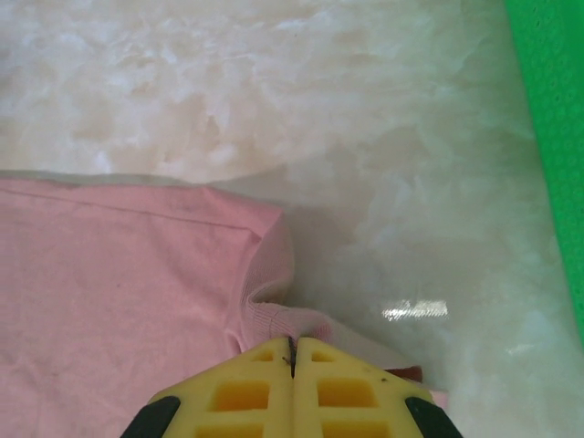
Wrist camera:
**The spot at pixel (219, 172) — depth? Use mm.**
Maybe 220 mm.

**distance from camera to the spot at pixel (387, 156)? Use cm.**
Its depth is about 20.9 cm.

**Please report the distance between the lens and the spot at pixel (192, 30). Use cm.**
Around 23.5 cm.

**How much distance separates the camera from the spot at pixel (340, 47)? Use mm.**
That's 221 mm.

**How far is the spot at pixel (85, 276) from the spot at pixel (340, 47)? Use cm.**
They're about 21.2 cm apart.

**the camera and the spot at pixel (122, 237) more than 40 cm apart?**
no

